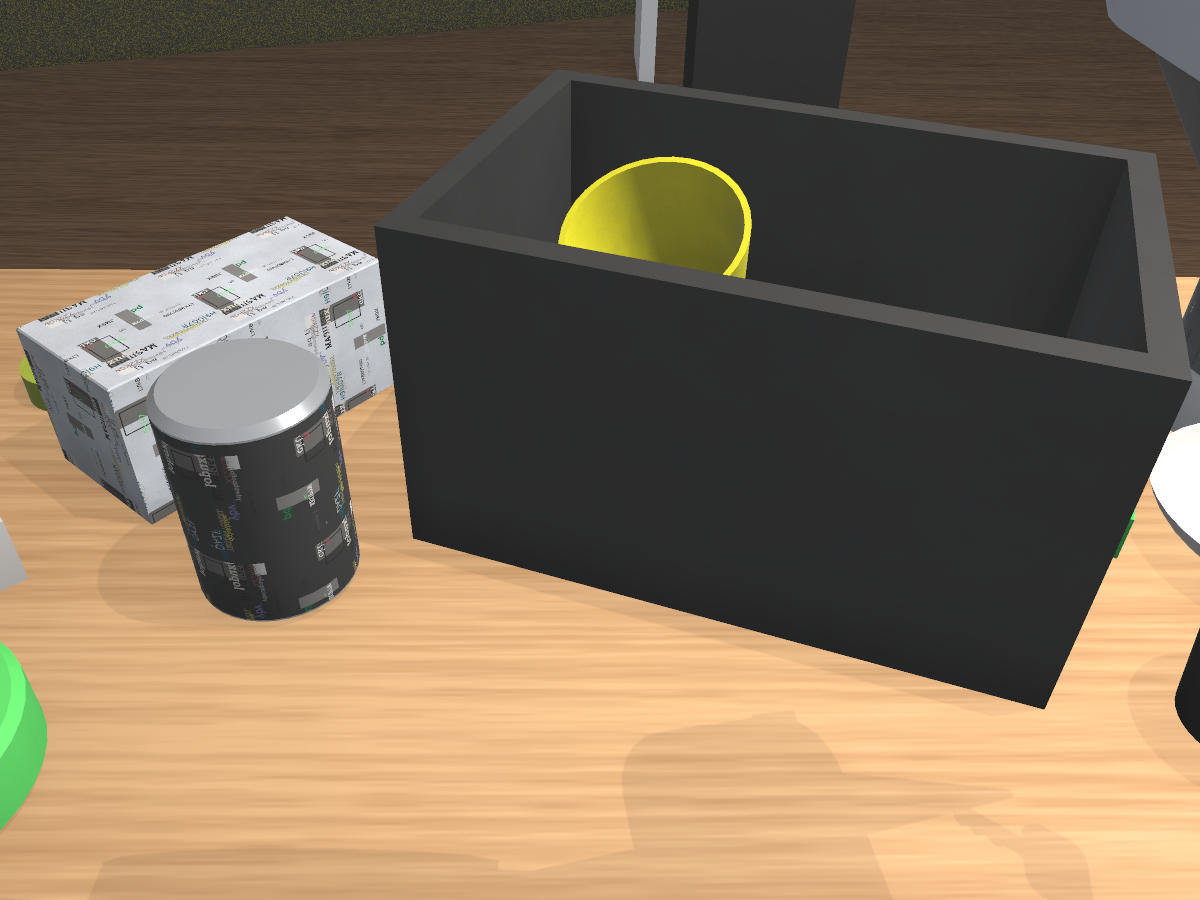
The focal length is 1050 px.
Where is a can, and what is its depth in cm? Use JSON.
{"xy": [257, 476], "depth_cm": 42.2}
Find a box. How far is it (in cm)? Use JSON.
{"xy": [187, 313], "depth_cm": 52.6}
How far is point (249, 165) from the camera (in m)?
2.336
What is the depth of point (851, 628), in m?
0.457
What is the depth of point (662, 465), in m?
0.439
